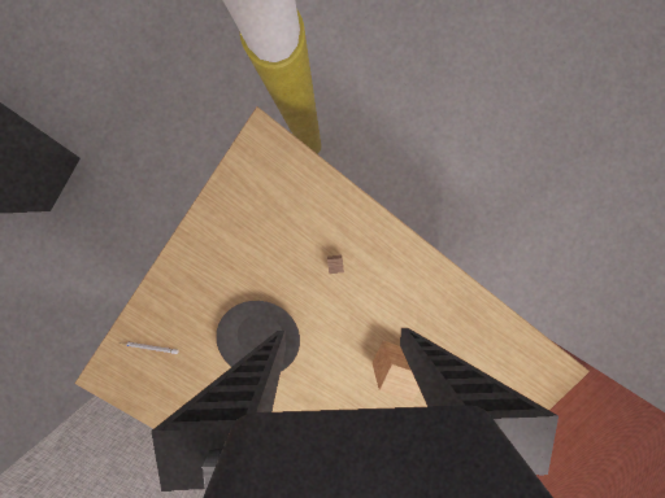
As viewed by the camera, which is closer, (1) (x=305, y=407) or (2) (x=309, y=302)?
(2) (x=309, y=302)

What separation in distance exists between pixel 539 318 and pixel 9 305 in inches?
101.31

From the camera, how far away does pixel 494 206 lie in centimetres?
118.3

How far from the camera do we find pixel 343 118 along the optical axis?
1104mm

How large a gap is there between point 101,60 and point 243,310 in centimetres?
131.8

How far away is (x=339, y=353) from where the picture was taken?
1.544ft

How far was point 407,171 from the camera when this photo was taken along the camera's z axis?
3.768ft

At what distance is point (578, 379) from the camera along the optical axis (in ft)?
1.598

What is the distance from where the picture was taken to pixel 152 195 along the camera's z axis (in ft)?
3.785

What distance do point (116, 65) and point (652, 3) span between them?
2168mm

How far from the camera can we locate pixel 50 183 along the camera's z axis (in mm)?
1072

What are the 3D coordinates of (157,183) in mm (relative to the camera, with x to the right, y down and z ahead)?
(-769, -289, 1145)

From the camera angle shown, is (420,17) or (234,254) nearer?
(234,254)

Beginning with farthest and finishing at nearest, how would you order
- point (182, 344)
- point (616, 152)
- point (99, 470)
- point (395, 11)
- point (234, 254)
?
1. point (616, 152)
2. point (395, 11)
3. point (99, 470)
4. point (182, 344)
5. point (234, 254)

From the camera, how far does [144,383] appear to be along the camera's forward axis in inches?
18.78

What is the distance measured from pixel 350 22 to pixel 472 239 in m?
1.050

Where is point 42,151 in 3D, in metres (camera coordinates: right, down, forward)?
(-1.084, -0.366, 0.971)
